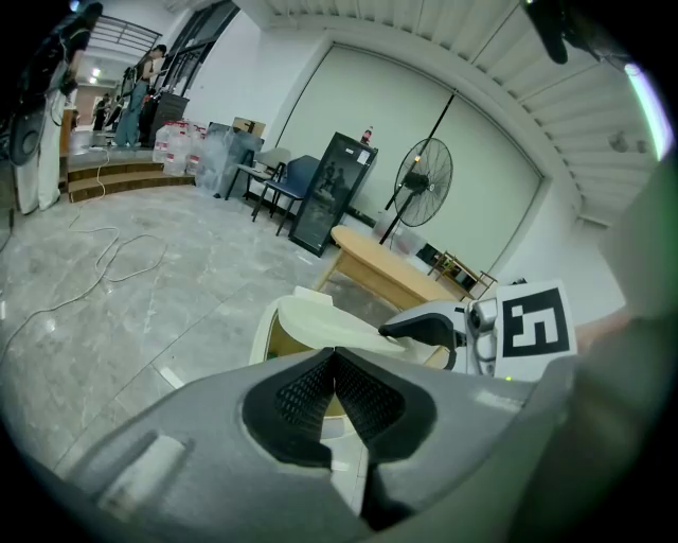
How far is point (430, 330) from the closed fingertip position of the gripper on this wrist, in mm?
135

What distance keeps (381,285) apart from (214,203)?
1.80m

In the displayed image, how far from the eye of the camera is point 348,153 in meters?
1.11

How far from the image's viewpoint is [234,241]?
3.533 feet

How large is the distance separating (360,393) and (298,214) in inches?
58.50

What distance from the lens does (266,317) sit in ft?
0.97

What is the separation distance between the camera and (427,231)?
6.092 feet

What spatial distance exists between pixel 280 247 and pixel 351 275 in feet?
2.68

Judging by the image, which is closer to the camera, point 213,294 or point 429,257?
point 213,294

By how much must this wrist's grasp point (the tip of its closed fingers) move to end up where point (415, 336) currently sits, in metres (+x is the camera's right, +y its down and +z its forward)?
(0.101, 0.036, 0.081)

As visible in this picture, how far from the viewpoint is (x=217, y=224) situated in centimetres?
113.0

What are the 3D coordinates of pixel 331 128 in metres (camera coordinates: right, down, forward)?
(-0.035, -1.751, 1.614)

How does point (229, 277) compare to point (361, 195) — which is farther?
point (361, 195)

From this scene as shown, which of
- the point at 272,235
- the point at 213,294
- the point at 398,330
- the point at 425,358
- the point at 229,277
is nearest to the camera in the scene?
the point at 398,330

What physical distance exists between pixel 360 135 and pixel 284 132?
103.1cm

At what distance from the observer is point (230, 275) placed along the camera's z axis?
81.1 cm

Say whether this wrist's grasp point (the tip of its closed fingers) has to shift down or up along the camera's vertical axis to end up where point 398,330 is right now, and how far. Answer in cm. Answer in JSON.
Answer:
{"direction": "down", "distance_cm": 2.6}

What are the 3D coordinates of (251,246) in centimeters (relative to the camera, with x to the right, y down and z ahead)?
(-62.3, -17.5, 113.1)

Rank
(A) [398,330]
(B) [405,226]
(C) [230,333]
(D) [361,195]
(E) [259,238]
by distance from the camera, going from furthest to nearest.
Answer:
(D) [361,195], (B) [405,226], (E) [259,238], (C) [230,333], (A) [398,330]

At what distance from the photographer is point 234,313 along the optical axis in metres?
0.65

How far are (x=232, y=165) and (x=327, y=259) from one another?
4.948 feet

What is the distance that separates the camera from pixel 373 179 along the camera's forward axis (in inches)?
69.84

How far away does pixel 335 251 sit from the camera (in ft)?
5.96

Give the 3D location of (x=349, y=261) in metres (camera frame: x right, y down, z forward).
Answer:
(0.069, -0.037, 0.724)

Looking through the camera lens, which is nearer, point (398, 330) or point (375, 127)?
point (398, 330)

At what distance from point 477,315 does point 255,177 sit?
1.83m

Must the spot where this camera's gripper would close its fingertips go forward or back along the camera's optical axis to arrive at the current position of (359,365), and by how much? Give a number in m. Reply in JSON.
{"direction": "back", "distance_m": 0.031}
